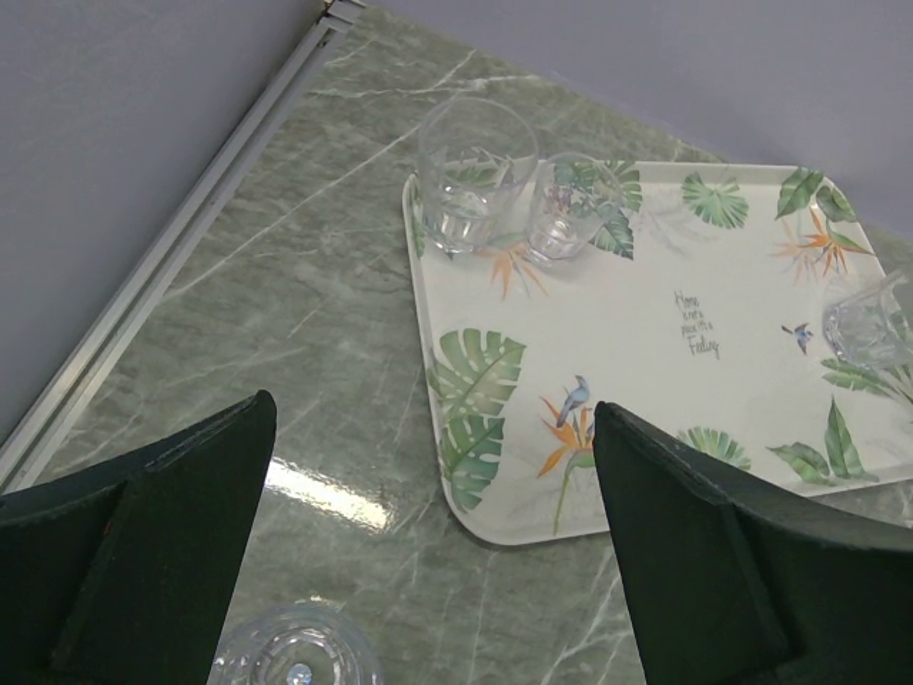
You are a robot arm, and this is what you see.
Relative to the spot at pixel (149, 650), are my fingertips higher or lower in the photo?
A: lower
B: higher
B
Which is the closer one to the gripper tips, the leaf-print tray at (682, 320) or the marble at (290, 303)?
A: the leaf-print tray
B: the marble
B
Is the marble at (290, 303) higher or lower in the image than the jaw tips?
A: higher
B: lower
A
